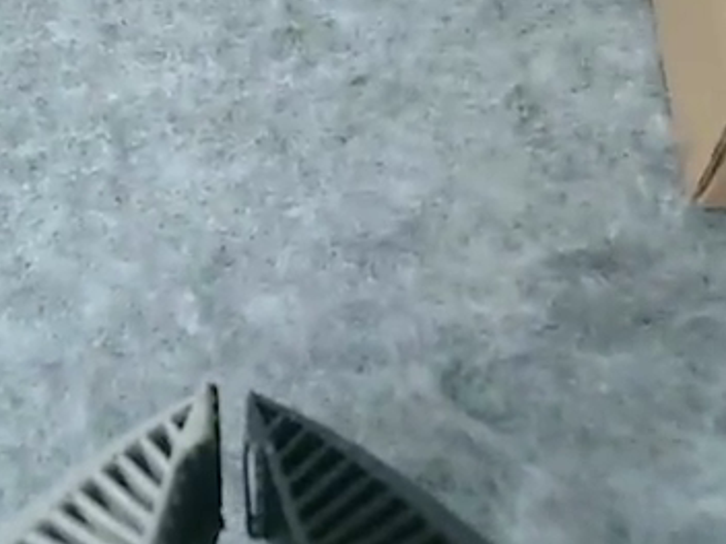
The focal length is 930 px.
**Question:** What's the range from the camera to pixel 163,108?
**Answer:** 22.6 cm

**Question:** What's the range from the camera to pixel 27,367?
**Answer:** 19.5 cm

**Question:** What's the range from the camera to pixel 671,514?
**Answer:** 17.9 cm

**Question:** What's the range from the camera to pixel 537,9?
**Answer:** 23.7 cm

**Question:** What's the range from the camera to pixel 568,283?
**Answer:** 20.1 cm

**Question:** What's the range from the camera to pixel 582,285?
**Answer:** 20.1 cm

